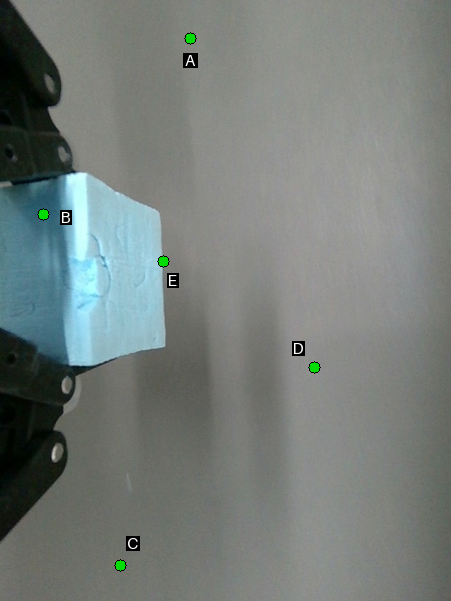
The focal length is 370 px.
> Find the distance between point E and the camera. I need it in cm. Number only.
33.3
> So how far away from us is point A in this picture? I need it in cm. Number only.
32.4
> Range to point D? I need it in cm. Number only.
29.7
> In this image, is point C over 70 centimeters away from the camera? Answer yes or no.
no
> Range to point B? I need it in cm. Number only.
11.7
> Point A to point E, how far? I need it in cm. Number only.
20.2
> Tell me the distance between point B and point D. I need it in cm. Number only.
23.9
